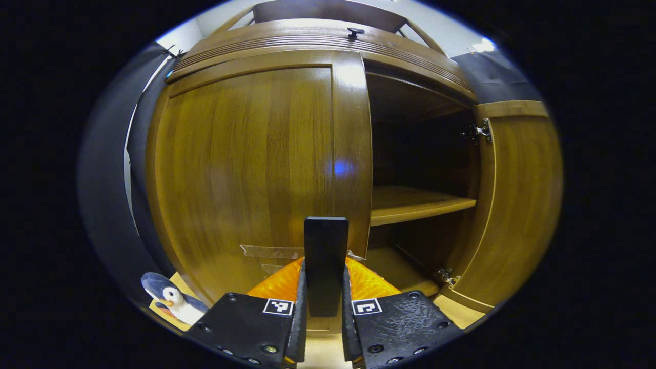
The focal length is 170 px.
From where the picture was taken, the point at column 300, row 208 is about 14.3 cm away.
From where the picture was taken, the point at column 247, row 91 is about 12.4 cm away.
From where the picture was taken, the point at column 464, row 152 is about 23.5 cm away.
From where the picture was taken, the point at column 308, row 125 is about 13.5 cm away.
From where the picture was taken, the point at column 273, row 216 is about 14.3 cm away.
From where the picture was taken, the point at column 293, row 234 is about 14.7 cm away.
